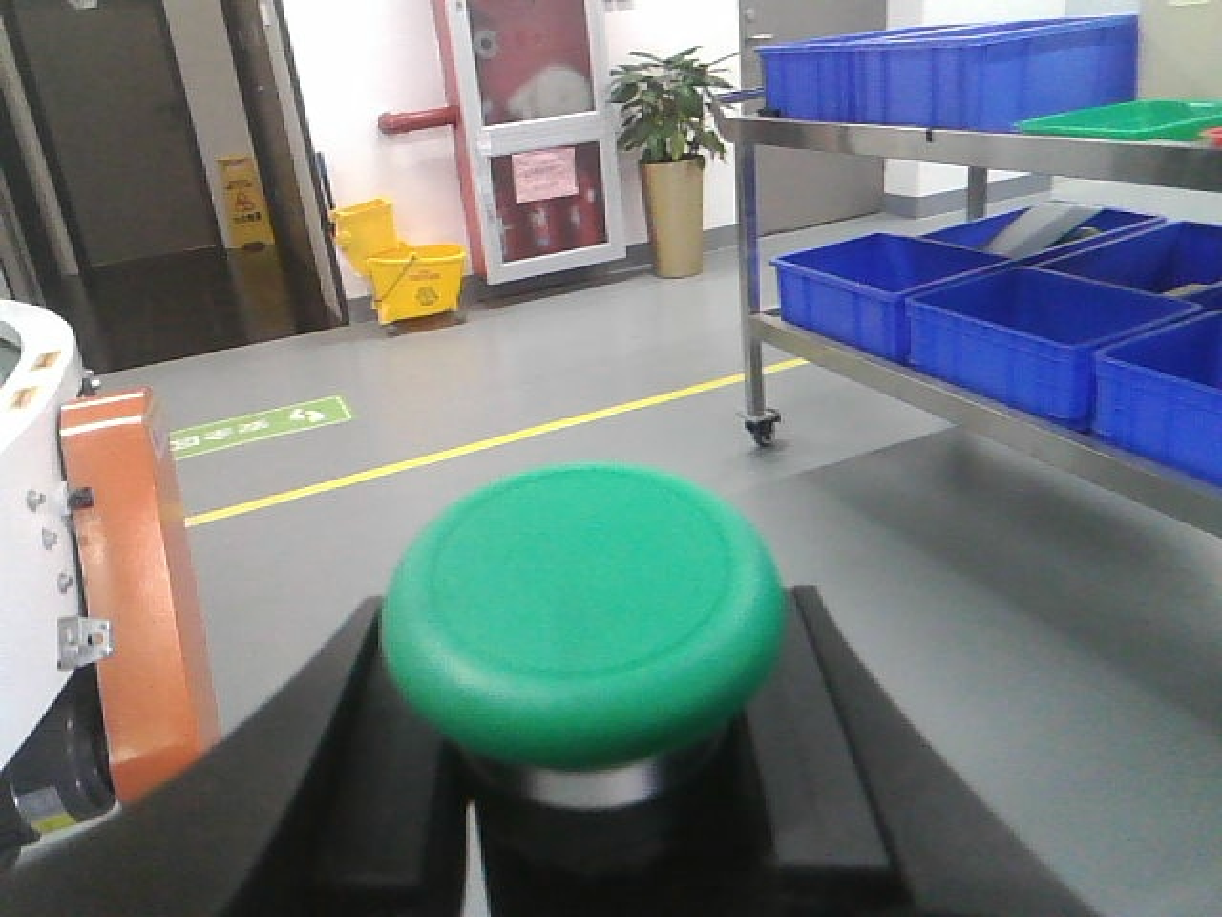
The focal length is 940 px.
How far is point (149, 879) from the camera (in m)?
0.067
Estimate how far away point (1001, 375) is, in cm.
175.7
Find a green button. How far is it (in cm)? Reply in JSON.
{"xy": [583, 616], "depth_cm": 8.3}
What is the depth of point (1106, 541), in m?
1.988
